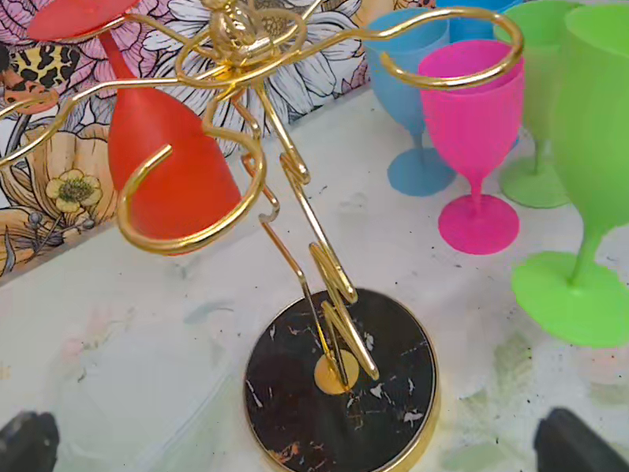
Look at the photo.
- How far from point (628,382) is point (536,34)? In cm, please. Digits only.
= 27.0
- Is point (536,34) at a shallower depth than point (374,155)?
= yep
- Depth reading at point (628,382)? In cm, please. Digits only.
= 41.1
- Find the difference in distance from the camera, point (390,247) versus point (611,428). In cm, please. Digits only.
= 14.4
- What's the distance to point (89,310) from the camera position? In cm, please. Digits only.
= 57.3
